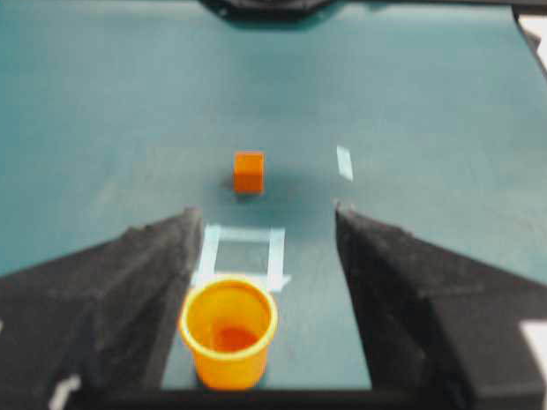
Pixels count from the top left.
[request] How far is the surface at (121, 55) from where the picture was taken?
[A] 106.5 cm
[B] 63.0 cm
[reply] [B]
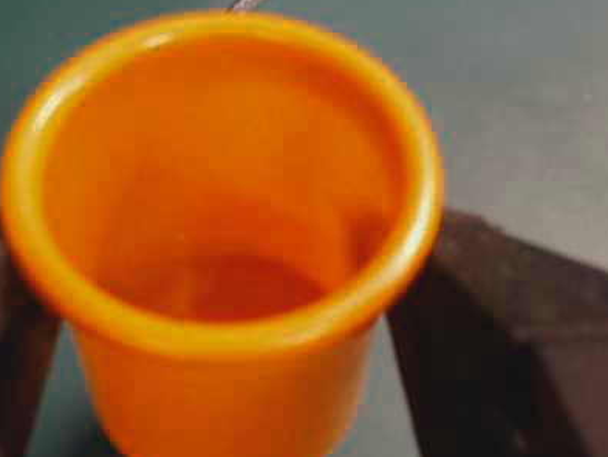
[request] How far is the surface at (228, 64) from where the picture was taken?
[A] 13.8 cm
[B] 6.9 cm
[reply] [A]
